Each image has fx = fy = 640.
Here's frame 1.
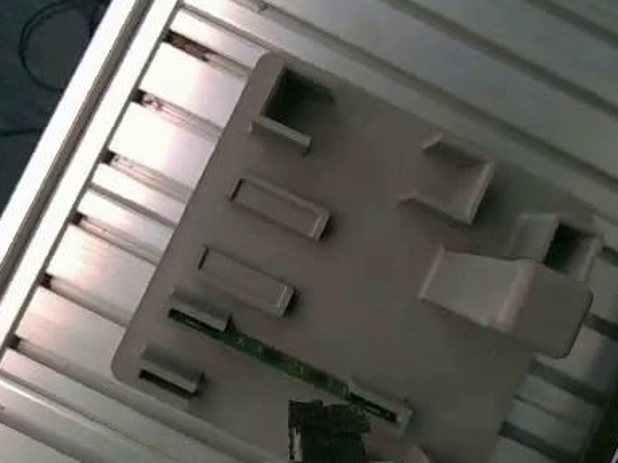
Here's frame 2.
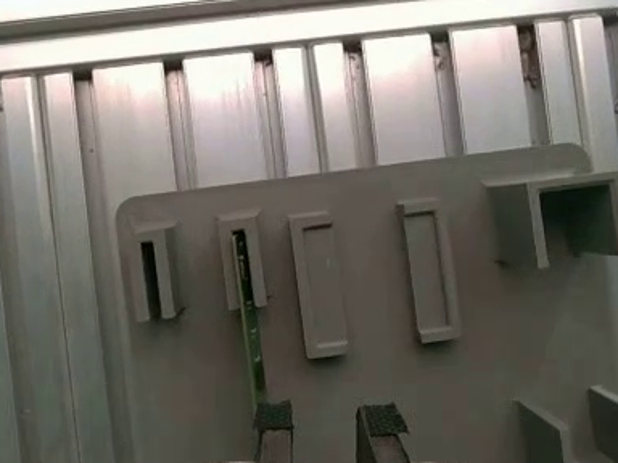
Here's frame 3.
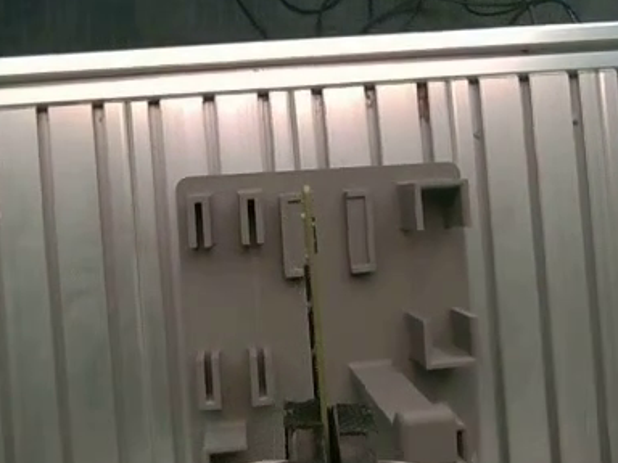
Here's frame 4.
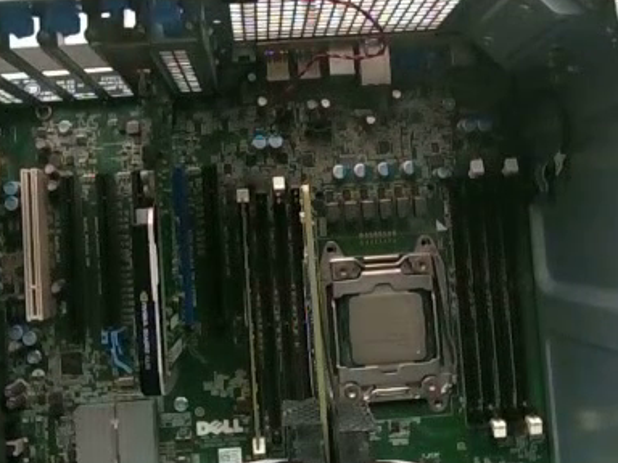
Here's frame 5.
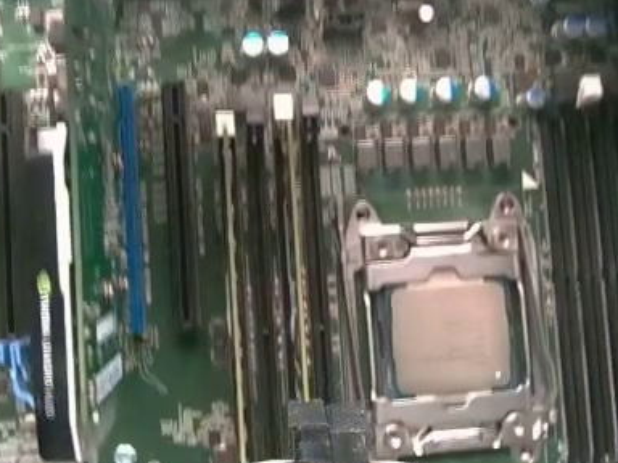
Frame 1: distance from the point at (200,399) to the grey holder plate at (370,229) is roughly 136 mm
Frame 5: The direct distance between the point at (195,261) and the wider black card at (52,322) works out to 75 mm.
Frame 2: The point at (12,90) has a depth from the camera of 269 mm.
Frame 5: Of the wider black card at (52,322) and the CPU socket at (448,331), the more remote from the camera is the CPU socket.
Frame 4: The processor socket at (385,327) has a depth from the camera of 373 mm.
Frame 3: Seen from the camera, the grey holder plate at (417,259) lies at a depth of 472 mm.
